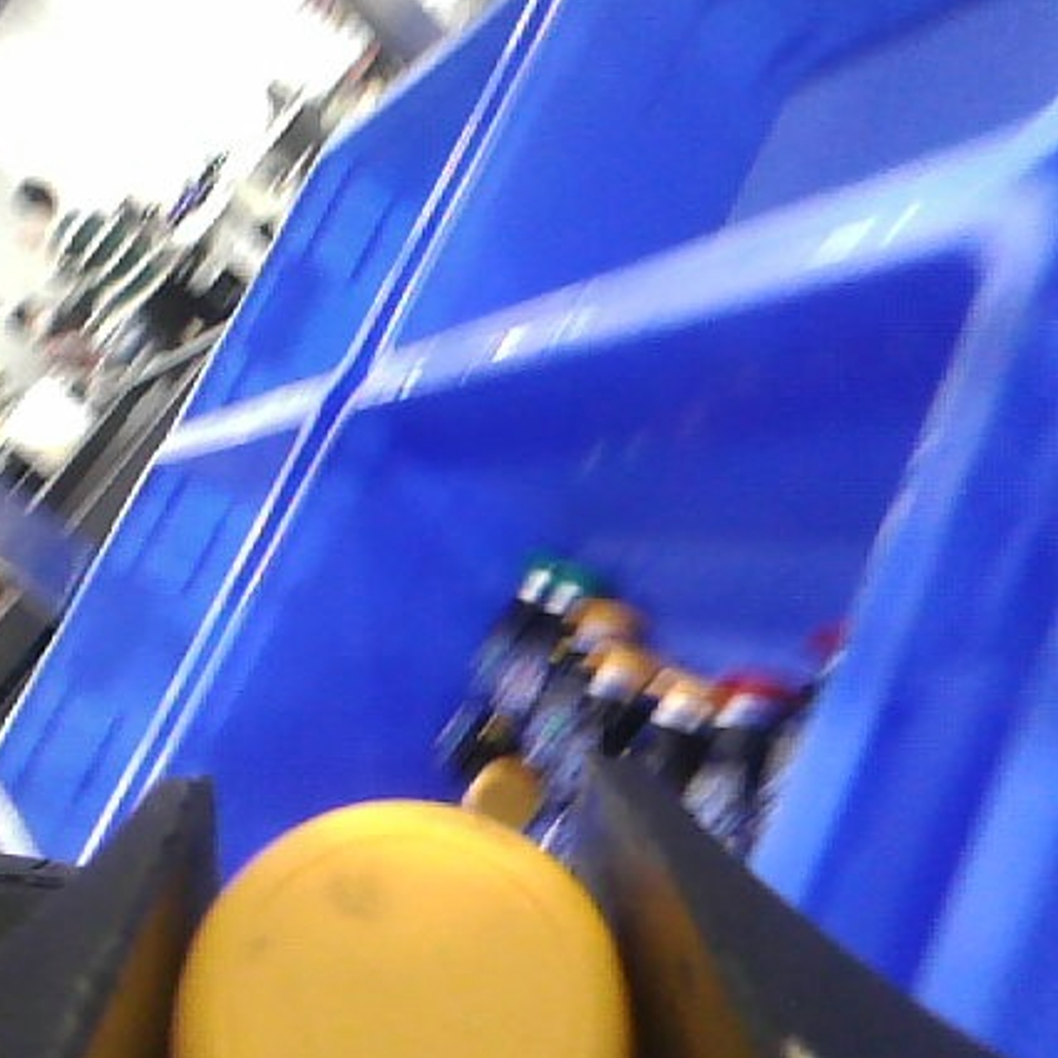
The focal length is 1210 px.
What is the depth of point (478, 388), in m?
0.55
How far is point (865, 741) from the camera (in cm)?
24.2
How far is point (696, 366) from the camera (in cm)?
42.1
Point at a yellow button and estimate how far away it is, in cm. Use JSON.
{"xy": [401, 984], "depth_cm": 8.1}
